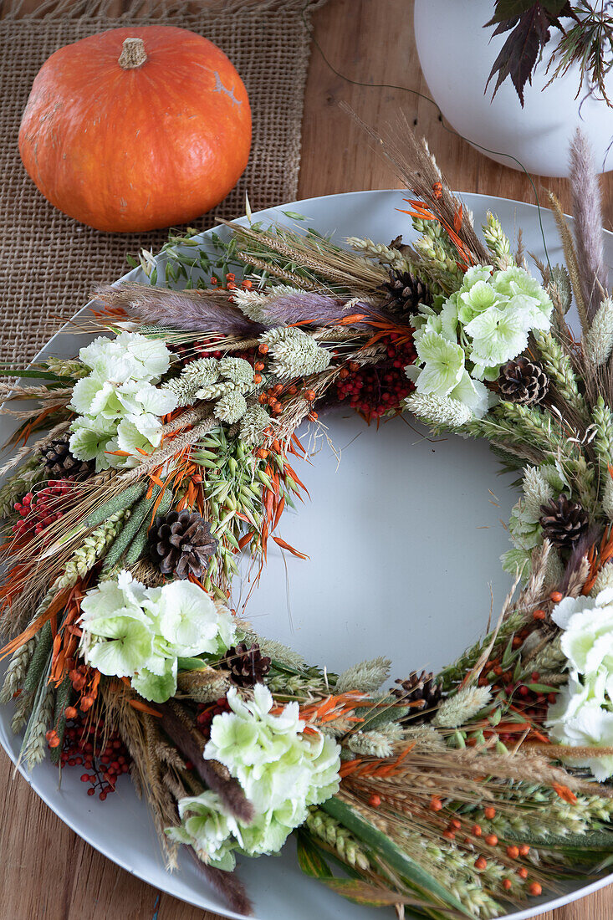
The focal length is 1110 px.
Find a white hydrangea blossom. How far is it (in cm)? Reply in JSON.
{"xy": [261, 778], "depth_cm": 59.0}
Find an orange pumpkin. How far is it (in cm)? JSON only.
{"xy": [137, 129], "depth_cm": 77.8}
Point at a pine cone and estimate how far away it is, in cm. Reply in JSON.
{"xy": [181, 544], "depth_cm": 66.1}
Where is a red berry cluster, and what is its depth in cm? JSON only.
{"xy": [378, 380], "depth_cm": 73.2}
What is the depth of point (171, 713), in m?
0.638
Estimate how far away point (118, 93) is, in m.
0.784
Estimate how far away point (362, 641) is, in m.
0.713
